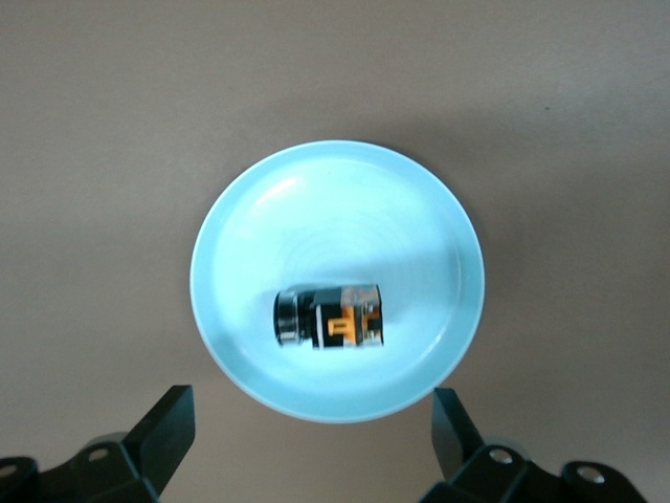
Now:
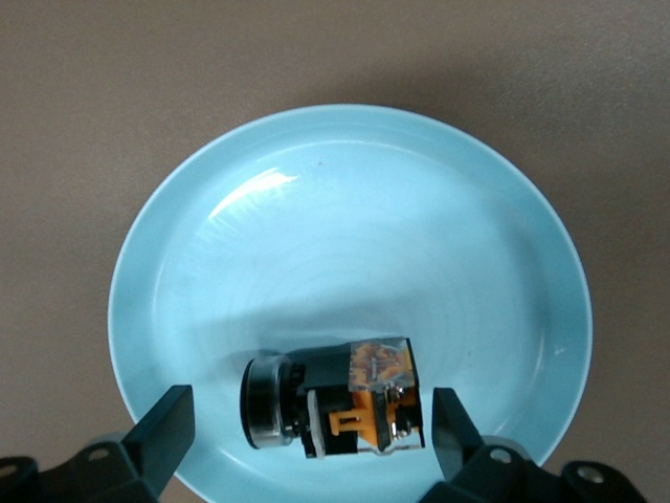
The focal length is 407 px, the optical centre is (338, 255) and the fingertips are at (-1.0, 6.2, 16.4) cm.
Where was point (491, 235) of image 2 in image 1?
[430, 223]
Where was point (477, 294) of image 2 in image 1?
[421, 260]
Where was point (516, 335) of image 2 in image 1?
[443, 288]
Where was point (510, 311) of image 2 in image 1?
[440, 272]
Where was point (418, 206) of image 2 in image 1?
[387, 203]
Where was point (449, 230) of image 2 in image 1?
[405, 218]
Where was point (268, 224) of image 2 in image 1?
[293, 209]
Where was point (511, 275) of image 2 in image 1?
[441, 249]
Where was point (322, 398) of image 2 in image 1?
[324, 310]
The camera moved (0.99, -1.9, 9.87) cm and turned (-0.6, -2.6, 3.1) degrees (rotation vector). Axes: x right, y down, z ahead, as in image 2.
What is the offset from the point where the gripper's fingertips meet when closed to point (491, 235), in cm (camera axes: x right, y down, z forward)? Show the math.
Same point in image 1: (430, 223)
Lens distortion: small
Without the rotation = (430, 223) rotated by (0.6, 2.6, -3.1) degrees = (448, 213)
Disparity in x = 448 − 491 = -43 px
Pixels from centre = 448 − 338 = 110 px
Depth = (focal length × move right − pixels from centre × move ahead) / disparity = (407 × 0.99 − 110 × 9.87) / (-43) = (402.93 − 1085.7) / (-43) = -682.77 / (-43) = 15.9 cm
Right of the camera = (x − centre x) × depth / focal length = (491 − 338) × 15.9 / 407 = 6.0 cm
Down from the camera = (y − centre y) × depth / focal length = (235 − 255) × 15.9 / 407 = -0.8 cm
From the fingertips = (right, down, depth) − fingertips = (6.0, -0.8, 15.9) − (-1.0, 6.2, 16.4) = (7.0, -7.0, -0.5) cm
Between the fingers? no
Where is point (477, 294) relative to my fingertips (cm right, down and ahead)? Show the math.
Same point in image 1: (421, 260)
Lens distortion: small
Without the rotation = (421, 260) rotated by (0.6, 2.6, -3.1) degrees = (440, 251)
Disparity in y = 251 − 294 = -43 px
Pixels from centre = 251 − 255 = -4 px
Depth = (focal length × move down − pixels from centre × move ahead) / disparity = (407 × (-1.9) − (-4) × 9.87) / (-43) = (-773.3 − (-39.48)) / (-43) = -733.82 / (-43) = 17.1 cm
Right of the camera = (x − centre x) × depth / focal length = (477 − 338) × 17.1 / 407 = 5.8 cm
Down from the camera = (y − centre y) × depth / focal length = (294 − 255) × 17.1 / 407 = 1.6 cm
From the fingertips = (right, down, depth) − fingertips = (5.8, 1.6, 17.1) − (-1.0, 6.2, 16.4) = (6.8, -4.6, 0.7) cm
Between the fingers? no
